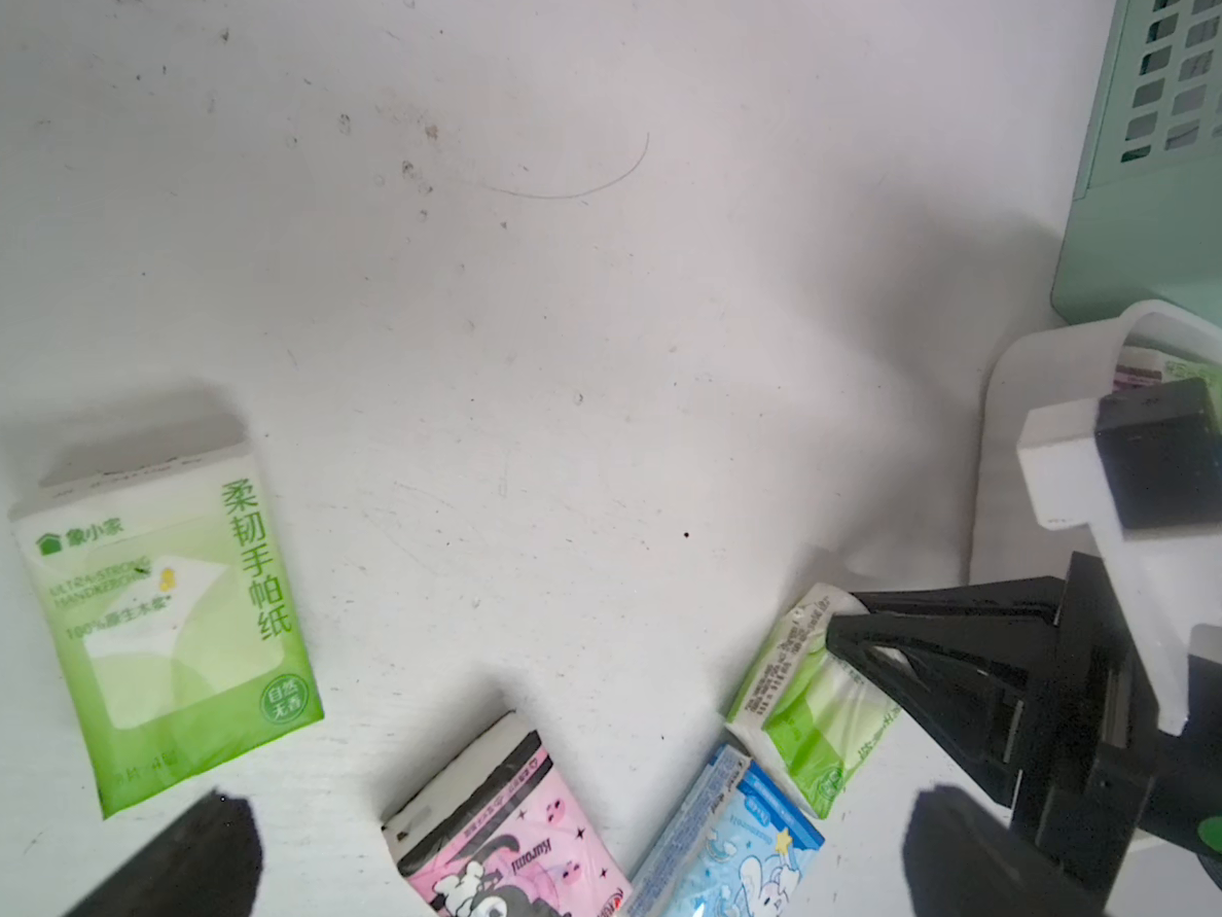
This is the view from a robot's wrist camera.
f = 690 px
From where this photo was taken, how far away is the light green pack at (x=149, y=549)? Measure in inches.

I'd estimate 7 in.

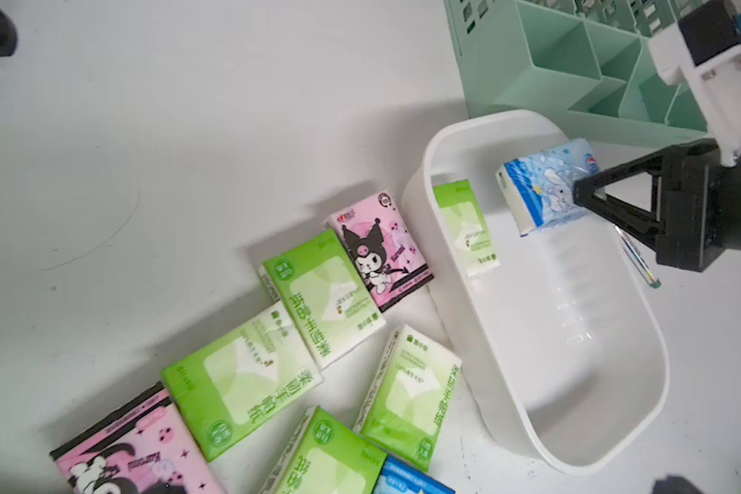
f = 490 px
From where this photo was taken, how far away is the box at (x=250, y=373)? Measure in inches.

I'd estimate 11 in.

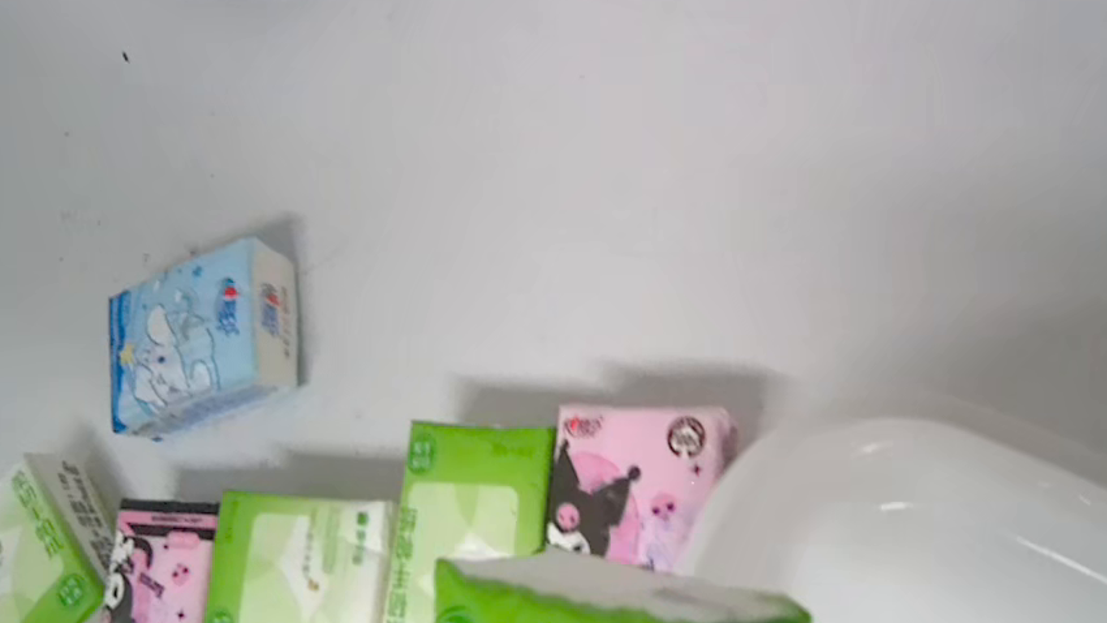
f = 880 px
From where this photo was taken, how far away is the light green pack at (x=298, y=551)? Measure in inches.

I'd estimate 11 in.

